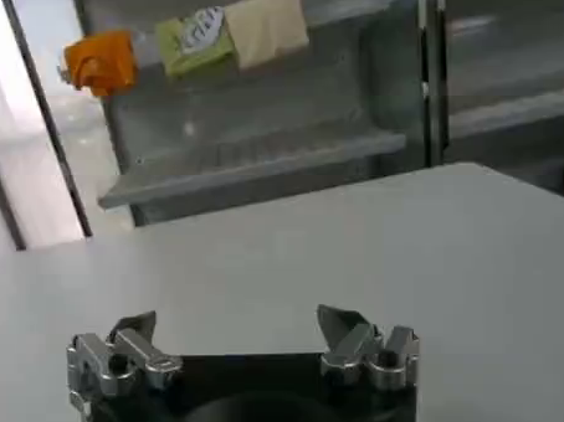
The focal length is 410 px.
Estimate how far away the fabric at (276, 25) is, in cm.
103.1
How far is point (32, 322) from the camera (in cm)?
45.4
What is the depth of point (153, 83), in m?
1.46
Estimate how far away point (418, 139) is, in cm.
108.5
